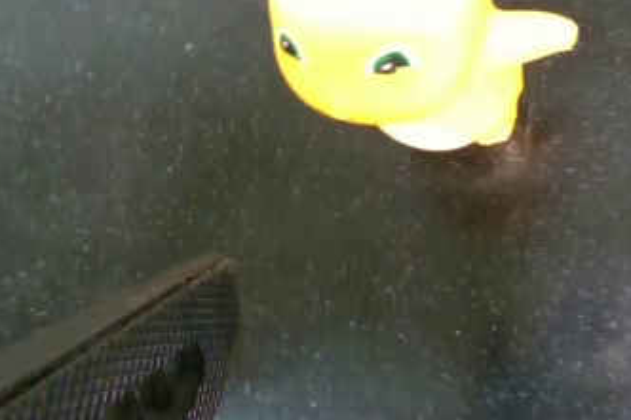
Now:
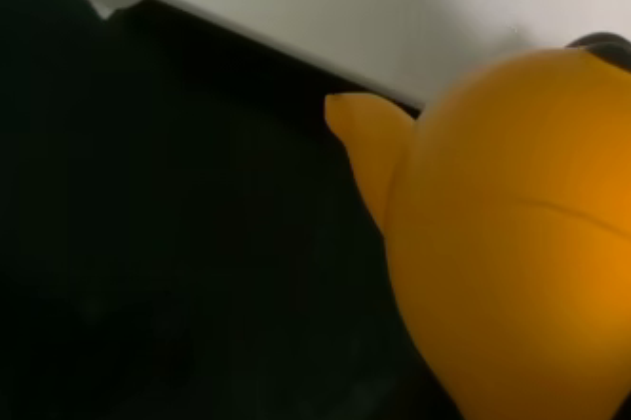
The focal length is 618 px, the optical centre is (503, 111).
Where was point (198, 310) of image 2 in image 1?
hidden
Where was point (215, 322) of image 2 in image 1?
hidden
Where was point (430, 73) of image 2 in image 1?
out of view
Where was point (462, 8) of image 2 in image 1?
out of view
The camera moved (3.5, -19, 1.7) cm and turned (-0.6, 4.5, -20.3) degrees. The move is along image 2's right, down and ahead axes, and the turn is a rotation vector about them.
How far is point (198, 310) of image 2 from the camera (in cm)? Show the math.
Match in image 1: hidden, so can't triangulate
Depth ~ 29.1 cm
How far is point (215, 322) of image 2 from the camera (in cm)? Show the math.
Match in image 1: hidden, so can't triangulate
Depth ~ 29.0 cm
